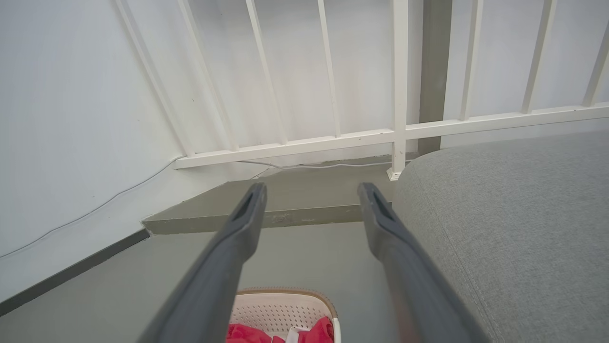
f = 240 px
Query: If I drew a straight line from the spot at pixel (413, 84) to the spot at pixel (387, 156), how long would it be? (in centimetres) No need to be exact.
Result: 31
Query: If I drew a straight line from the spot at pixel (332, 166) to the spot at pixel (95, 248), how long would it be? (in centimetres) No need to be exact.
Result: 97
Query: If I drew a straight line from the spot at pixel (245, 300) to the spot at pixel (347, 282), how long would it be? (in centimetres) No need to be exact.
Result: 27
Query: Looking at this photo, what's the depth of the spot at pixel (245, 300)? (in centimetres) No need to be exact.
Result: 47
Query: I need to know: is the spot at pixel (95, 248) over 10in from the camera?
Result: Yes
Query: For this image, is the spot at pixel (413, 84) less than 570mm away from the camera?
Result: No
